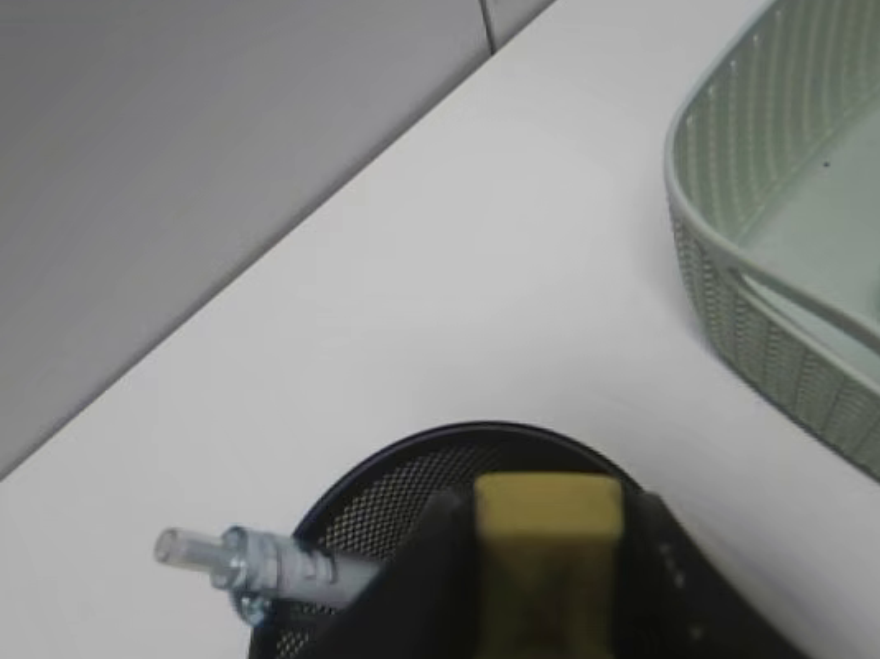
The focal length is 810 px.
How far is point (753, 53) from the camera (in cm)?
21.9
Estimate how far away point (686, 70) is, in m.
0.321
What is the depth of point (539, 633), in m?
0.112
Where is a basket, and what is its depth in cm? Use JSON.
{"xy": [874, 116], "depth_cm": 29.4}
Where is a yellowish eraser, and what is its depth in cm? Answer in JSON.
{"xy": [547, 528], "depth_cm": 10.8}
